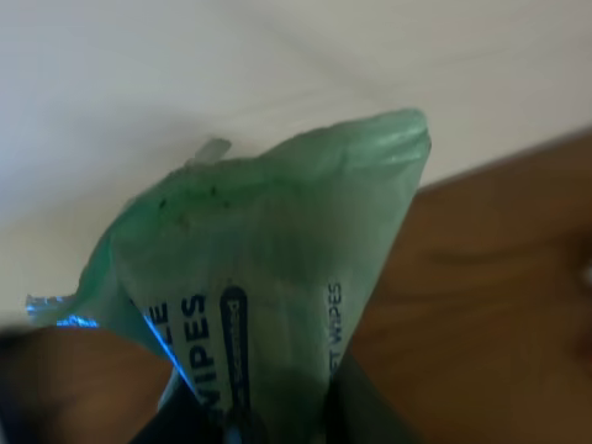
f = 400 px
Query: By what amount is the spot at pixel (502, 205) deeper than the spot at pixel (56, 30) in cm? Answer in JSON.
Result: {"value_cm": 25.9}
Query: Depth of the spot at pixel (503, 26) from the viewer in cm? Answer in JSON.
Result: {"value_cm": 32.9}
Query: Which would the camera see as farther away: the spot at pixel (31, 195) or the spot at pixel (190, 148)? Answer in JSON.
Result: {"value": "spot at pixel (190, 148)"}
Query: In this picture, how far from the camera is the spot at pixel (216, 109) in cm? Answer in JSON.
Result: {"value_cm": 24.1}
Query: camera to the spot at pixel (502, 65) distance pls
Use cm. Answer in JSON.
Result: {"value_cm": 37.0}
Query: What's the straight distance from the spot at pixel (56, 30) over to the spot at pixel (190, 148) in cm? Answer in JSON.
Result: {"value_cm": 10.1}
